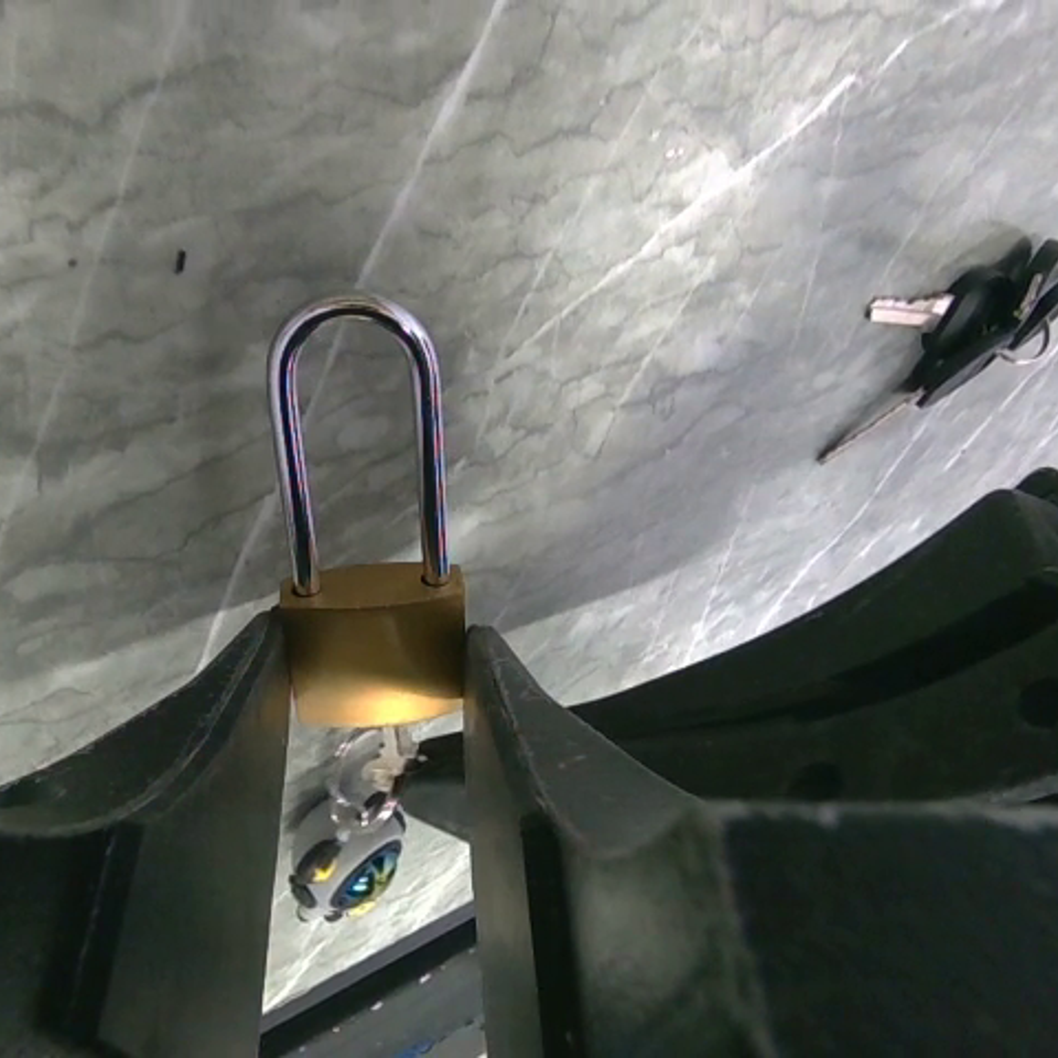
Input: If you faced the camera, which of your ears, right or left, would be nearer to the steel shackle at pixel x=349, y=307?
Output: right
Input: If you read the image row by row starting at the top edge, which of the brass padlock at pixel x=373, y=633 or the steel shackle at pixel x=349, y=307 comes up first?
Output: the steel shackle
Input: After a quarter turn to the right, which edge would the steel shackle at pixel x=349, y=307 be closer to, the bottom or top?
Output: top
Input: If this image were a map with north pointing up, which of the steel shackle at pixel x=349, y=307 or the brass padlock at pixel x=373, y=633 would lie further north?
Output: the steel shackle
